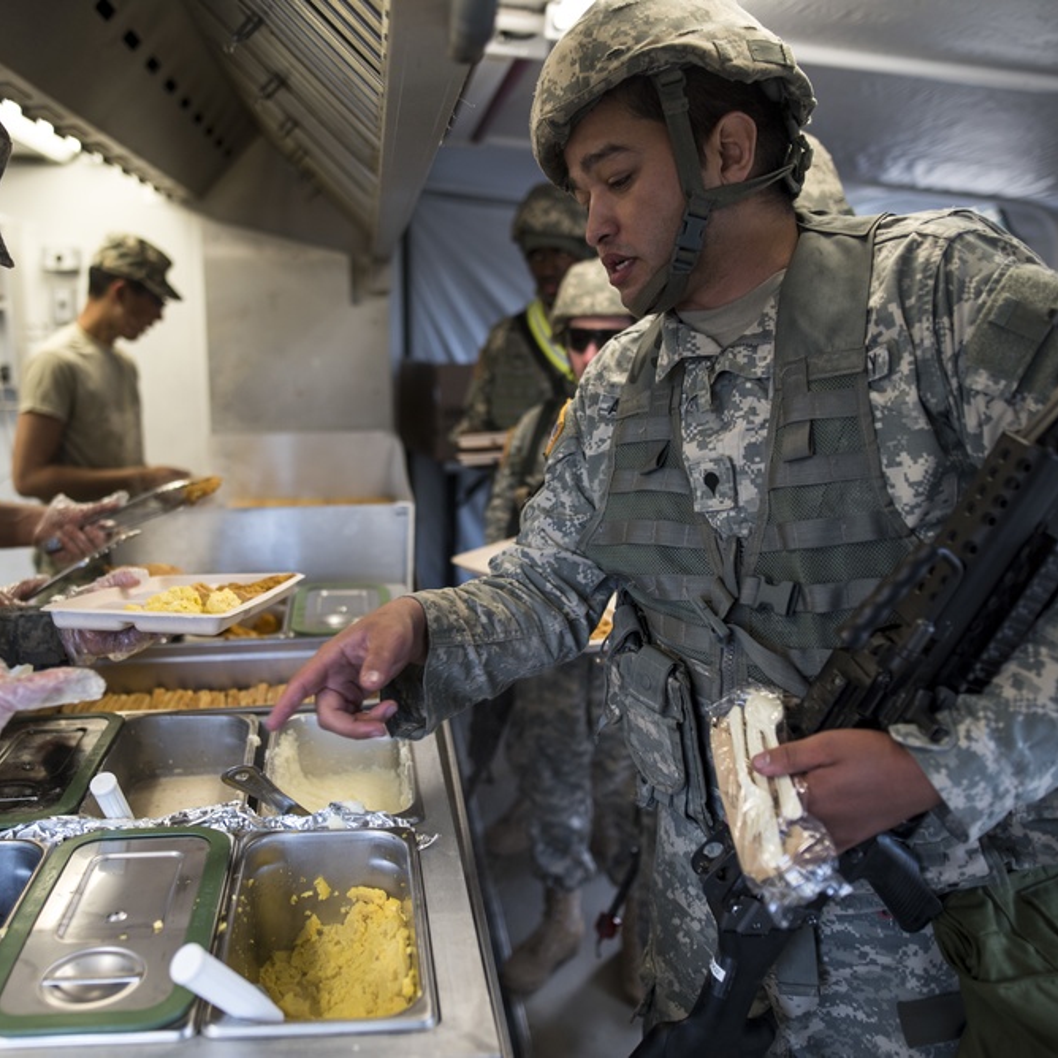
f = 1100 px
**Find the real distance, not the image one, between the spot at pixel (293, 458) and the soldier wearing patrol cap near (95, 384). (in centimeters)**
60.5 centimeters

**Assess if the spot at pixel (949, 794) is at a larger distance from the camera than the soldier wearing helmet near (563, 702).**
no

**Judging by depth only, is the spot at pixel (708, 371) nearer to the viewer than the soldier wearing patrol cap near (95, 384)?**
yes

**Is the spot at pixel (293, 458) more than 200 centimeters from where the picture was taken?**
yes

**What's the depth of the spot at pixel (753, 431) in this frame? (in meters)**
1.163 meters

